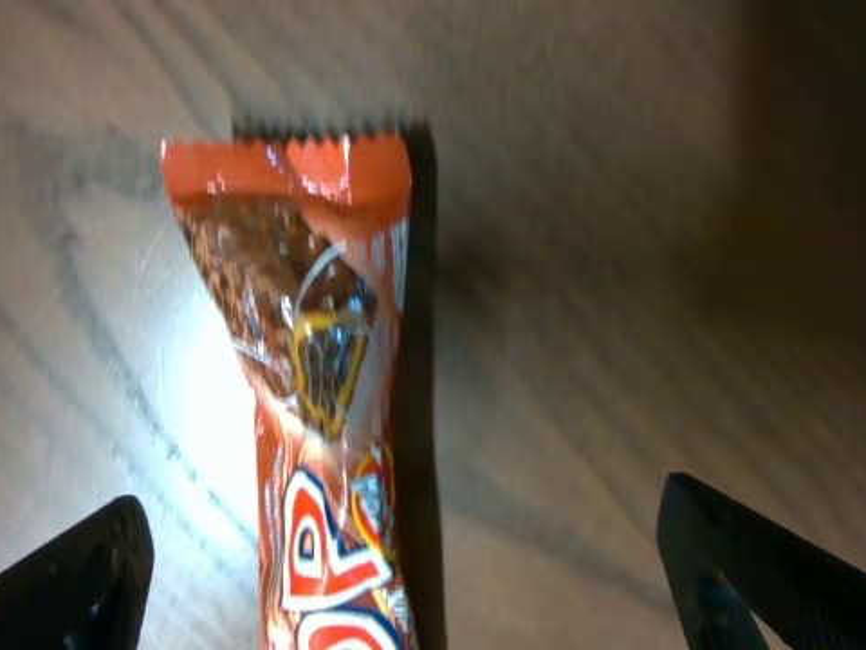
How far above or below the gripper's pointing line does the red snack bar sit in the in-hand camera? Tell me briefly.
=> Shift 4.4 centimetres up to line up.
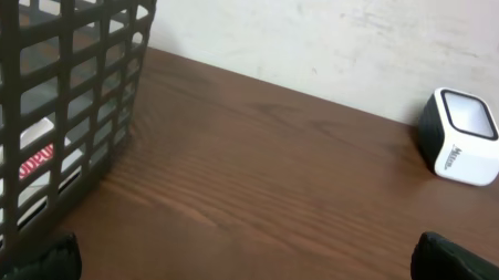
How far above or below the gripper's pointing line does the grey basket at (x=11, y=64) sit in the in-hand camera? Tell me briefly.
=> Shift 2.8 centimetres up to line up.
